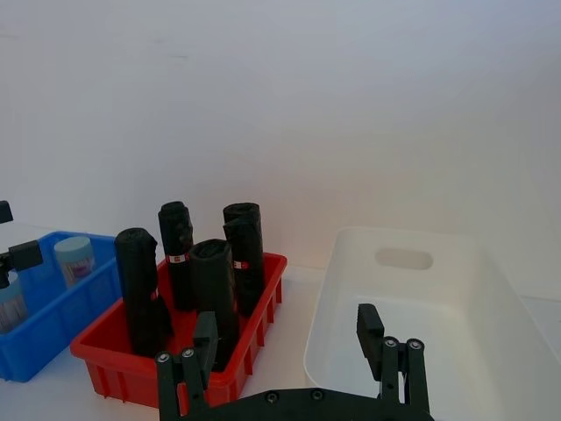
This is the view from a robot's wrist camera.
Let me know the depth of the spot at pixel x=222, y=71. 53.5 centimeters.
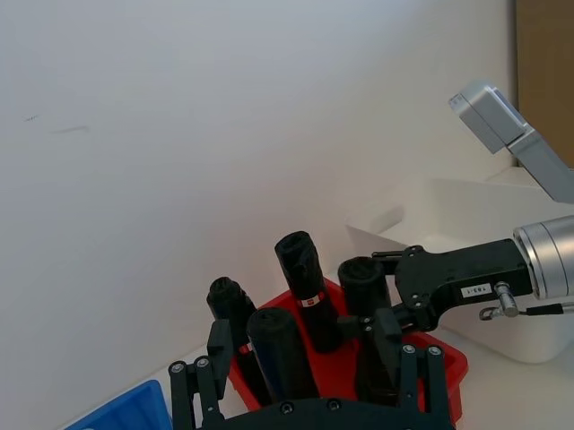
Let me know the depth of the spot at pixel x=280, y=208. 56.3 centimeters.
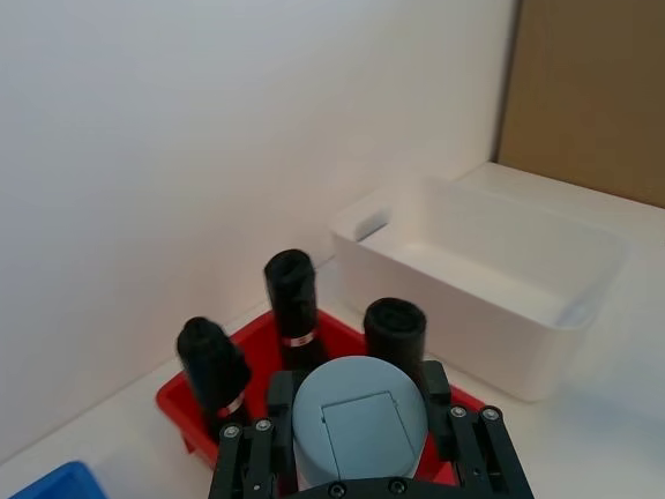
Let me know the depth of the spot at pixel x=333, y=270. 65.7 centimeters.
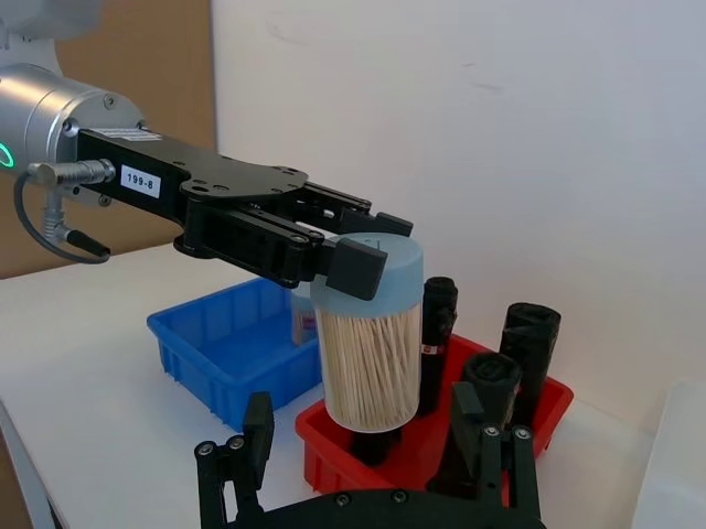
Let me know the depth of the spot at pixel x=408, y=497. 11.5 centimeters.
